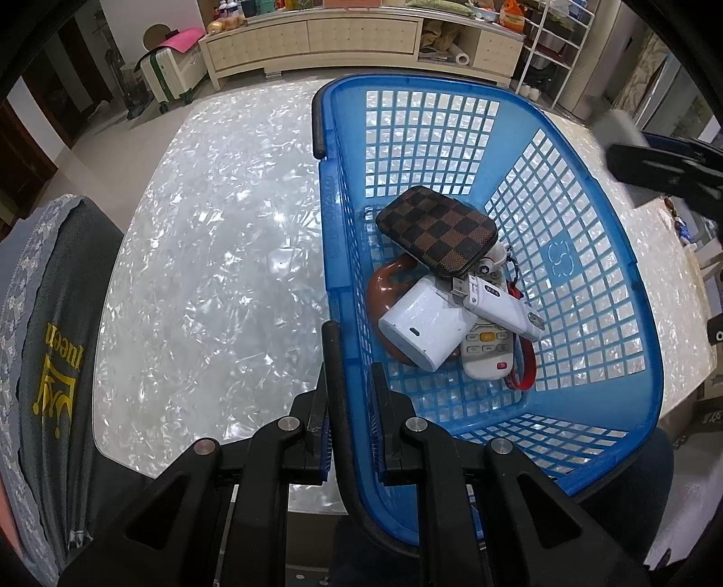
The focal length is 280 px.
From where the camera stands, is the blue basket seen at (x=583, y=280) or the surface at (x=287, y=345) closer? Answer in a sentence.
In this photo, of the blue basket seen at (x=583, y=280) and the surface at (x=287, y=345), the one closer to the camera is the blue basket seen at (x=583, y=280).
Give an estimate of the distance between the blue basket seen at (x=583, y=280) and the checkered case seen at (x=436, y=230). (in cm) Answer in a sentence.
The 3D distance between the blue basket seen at (x=583, y=280) and the checkered case seen at (x=436, y=230) comes to 12.7 cm.
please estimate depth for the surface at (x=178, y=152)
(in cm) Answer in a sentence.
The distance between the lens and the surface at (x=178, y=152) is 32.7 cm.
